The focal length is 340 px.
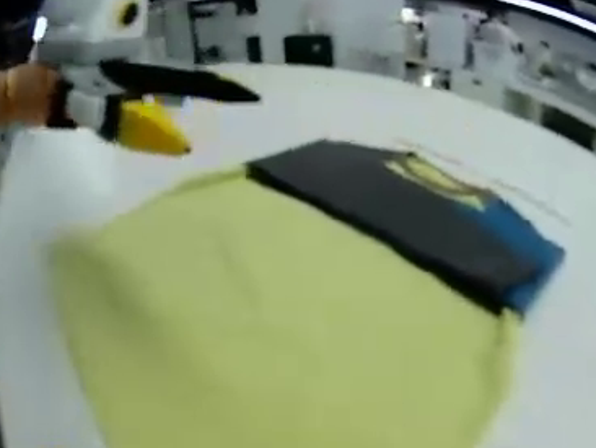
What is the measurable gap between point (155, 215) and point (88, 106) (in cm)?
15.0

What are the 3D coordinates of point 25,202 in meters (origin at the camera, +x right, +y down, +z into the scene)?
(-0.417, -0.059, 0.410)

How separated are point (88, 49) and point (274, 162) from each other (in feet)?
0.821

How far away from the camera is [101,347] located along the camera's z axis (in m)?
0.186

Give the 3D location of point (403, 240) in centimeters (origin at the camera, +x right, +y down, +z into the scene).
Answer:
(8.6, 1.1, 27.2)

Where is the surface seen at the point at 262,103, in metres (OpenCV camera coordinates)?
(-0.072, -0.276, 0.741)

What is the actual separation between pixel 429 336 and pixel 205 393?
0.452 feet

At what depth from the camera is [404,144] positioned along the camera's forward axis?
1.629 ft

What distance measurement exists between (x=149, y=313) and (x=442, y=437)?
199 mm

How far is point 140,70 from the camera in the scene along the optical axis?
23.9 centimetres

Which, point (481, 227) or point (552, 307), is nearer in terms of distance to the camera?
point (552, 307)

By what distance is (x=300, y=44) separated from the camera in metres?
2.581

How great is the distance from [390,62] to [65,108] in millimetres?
2890

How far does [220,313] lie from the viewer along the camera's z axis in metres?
0.213

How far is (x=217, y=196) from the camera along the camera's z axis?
13.87 inches

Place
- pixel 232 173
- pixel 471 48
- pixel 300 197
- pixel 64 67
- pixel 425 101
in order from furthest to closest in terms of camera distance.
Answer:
pixel 471 48, pixel 425 101, pixel 232 173, pixel 300 197, pixel 64 67

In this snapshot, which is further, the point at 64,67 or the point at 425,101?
the point at 425,101

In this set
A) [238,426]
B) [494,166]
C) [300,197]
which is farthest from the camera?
[494,166]

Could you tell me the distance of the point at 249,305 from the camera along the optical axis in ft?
0.716

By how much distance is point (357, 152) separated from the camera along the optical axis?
1.470 feet

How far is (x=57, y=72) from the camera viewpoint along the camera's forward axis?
199mm

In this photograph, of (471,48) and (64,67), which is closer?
(64,67)

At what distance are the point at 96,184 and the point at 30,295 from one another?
226 millimetres
